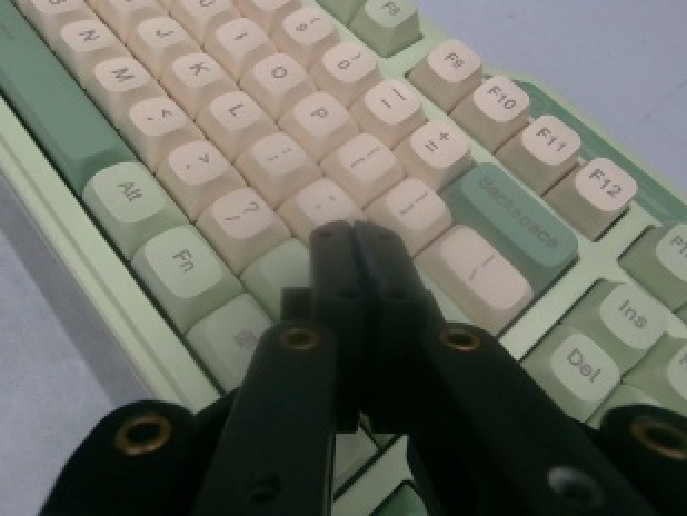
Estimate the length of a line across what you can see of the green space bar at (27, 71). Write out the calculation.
Actual size ≈ 1.8 cm
Edges: (0, 91), (52, 53)
Size in the image = √((52 - 0)² + (91 - 53)²) = 64 px
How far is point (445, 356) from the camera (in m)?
0.07
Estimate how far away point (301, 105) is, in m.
0.14
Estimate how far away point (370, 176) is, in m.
0.13
